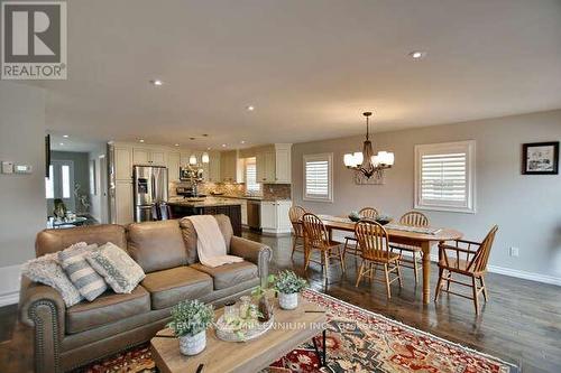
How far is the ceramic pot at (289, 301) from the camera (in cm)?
214.8
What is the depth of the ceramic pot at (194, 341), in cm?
156.8
